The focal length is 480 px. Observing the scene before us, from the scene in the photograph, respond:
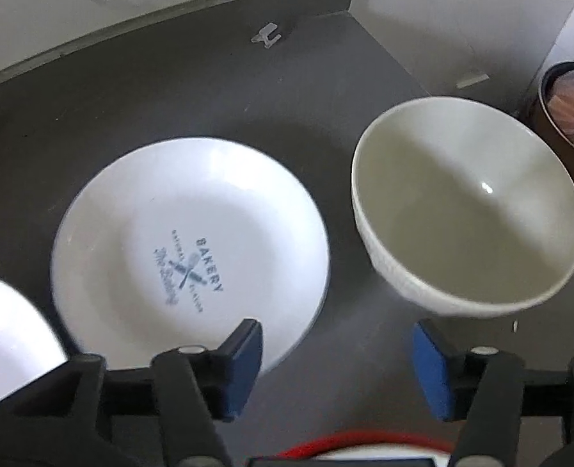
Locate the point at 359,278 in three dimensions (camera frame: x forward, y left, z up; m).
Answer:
(0.315, -0.048, -0.030)

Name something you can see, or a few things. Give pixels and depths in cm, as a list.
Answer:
- grey counter (345, 97): 39.5 cm
- white bowl (467, 205): 33.1 cm

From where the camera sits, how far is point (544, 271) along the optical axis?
25.9 cm

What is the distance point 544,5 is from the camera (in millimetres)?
651

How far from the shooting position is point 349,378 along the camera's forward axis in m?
0.28

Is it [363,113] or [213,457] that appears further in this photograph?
[363,113]

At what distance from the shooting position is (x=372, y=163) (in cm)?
28.3

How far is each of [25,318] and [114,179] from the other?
110 mm

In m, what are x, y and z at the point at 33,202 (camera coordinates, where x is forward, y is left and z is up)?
(0.327, 0.195, 0.021)

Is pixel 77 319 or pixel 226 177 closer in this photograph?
pixel 77 319

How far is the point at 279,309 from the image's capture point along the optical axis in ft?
0.94

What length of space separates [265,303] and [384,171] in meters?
0.11

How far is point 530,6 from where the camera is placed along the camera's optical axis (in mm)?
637

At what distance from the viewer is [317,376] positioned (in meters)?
0.28

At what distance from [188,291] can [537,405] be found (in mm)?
240

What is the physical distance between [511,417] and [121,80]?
1.317 feet

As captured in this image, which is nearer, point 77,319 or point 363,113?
point 77,319

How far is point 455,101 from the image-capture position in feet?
0.98
